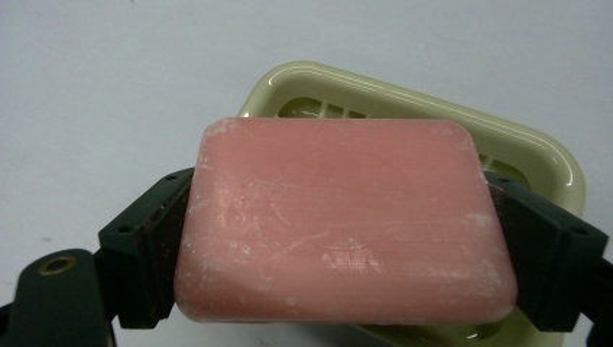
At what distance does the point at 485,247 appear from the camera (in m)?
0.065

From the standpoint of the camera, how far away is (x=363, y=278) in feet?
0.204

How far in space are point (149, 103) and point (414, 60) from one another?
0.144 meters

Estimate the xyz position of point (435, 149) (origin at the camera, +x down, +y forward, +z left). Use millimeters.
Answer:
(-6, 78, -32)

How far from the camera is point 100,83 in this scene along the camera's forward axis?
179 millimetres

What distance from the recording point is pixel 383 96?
12.1cm

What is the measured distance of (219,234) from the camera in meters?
0.067

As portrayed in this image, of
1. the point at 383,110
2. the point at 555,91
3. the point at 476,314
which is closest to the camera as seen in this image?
the point at 476,314

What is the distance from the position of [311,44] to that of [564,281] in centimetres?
15.5

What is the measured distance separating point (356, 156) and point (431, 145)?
2.0 centimetres

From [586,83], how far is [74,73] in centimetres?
27.4

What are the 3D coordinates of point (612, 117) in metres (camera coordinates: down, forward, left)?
(-0.025, 0.143, -0.140)

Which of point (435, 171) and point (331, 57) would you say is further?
point (331, 57)

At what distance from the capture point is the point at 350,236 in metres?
0.066

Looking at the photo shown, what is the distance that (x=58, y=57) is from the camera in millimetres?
189

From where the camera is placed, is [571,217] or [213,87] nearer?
[571,217]

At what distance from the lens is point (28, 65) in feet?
0.621
